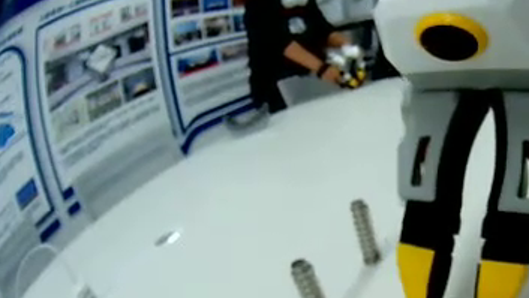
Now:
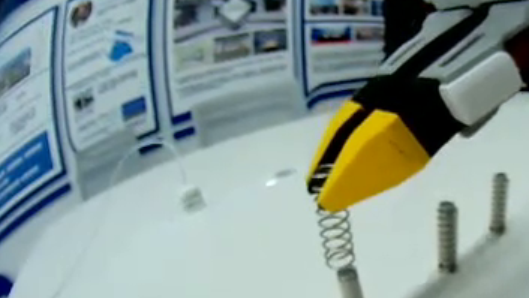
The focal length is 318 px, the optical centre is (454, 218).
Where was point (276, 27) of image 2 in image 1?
[143, 68]
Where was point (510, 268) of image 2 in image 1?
out of view
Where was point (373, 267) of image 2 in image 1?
out of view
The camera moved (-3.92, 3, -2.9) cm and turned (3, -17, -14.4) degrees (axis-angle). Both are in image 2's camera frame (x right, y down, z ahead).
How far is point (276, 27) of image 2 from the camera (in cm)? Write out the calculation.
Match in image 1: (143, 68)
Lens distortion: too large to triangulate
Estimated depth ≈ 161.1 cm
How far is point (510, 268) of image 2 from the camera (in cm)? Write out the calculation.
Match in image 1: out of view, so can't triangulate
Estimated depth ≈ 25.4 cm
